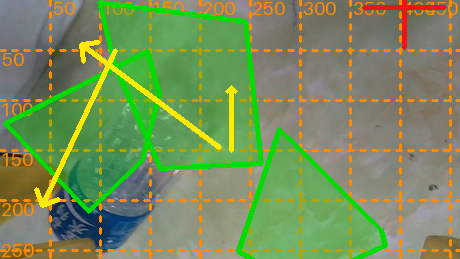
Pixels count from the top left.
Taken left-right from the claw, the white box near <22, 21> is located 21.2 cm left.
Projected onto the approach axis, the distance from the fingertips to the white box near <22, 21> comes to 23.7 cm.
